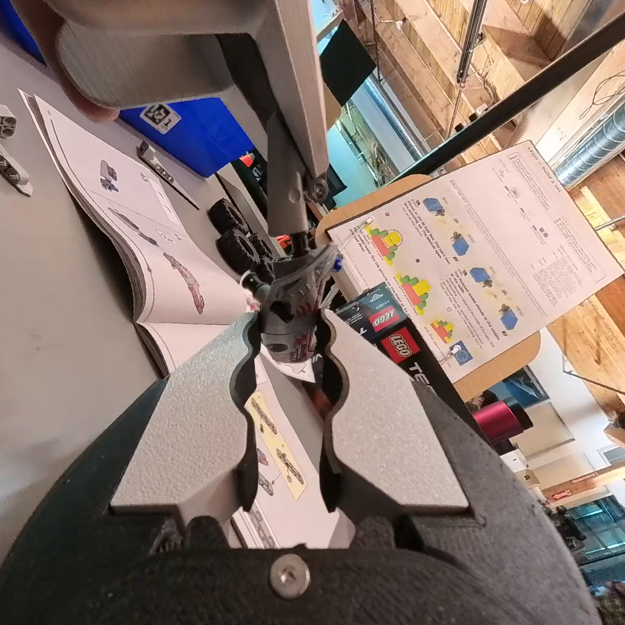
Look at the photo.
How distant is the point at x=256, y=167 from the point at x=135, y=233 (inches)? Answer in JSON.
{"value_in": 86.9}
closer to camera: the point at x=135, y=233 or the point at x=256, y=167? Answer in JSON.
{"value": "point at x=135, y=233"}
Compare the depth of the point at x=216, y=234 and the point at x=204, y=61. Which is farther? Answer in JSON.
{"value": "point at x=216, y=234"}
